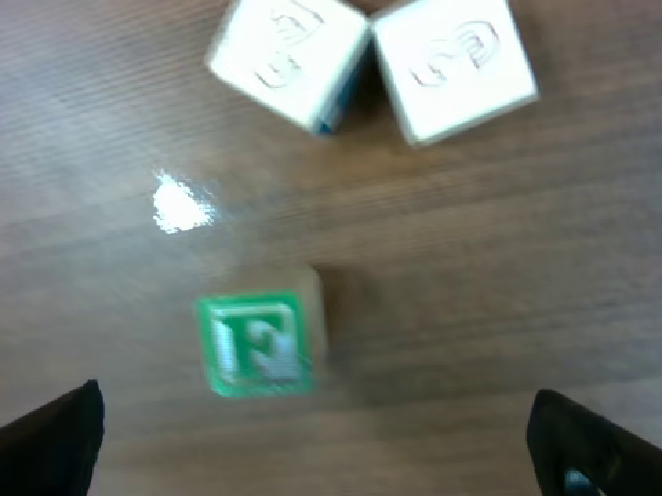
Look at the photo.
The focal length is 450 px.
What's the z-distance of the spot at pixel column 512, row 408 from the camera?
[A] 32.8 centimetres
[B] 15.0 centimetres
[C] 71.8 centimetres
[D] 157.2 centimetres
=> [B] 15.0 centimetres
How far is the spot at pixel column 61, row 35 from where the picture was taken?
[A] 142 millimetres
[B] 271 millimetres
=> [A] 142 millimetres
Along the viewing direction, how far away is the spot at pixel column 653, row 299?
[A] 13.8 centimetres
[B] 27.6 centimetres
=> [A] 13.8 centimetres
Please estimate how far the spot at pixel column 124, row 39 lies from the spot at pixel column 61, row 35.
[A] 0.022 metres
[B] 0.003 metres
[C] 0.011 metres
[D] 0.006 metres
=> [A] 0.022 metres
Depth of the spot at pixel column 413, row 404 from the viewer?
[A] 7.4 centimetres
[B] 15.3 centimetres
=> [B] 15.3 centimetres
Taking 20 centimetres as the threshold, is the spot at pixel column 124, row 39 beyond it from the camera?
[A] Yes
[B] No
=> [B] No
